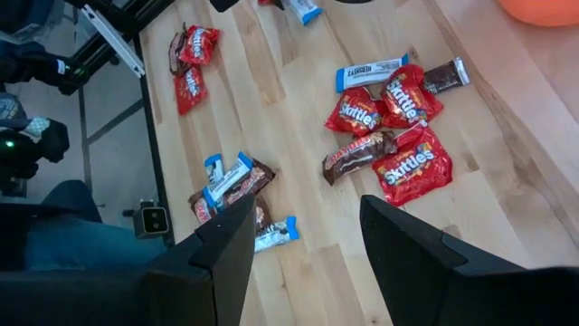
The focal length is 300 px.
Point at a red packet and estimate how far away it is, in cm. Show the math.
Position in the image: (412, 104)
Edge pixels: (391, 76), (417, 121)
Apparent span = sqrt((417 - 391)^2 + (121 - 76)^2) = 52 px
Actual span ≈ 6.0 cm
Depth = focal length * actual span / apparent span = 300 * 6.0 / 52 = 34.6 cm
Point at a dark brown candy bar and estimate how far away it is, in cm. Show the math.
Position in the image: (368, 148)
Edge pixels: (323, 173), (390, 137)
Apparent span = sqrt((390 - 323)^2 + (173 - 137)^2) = 76 px
Actual span ≈ 9.0 cm
Depth = focal length * actual span / apparent span = 300 * 9.0 / 76 = 35.5 cm
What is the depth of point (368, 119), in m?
0.346
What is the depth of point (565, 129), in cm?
27.6
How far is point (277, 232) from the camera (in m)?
0.389
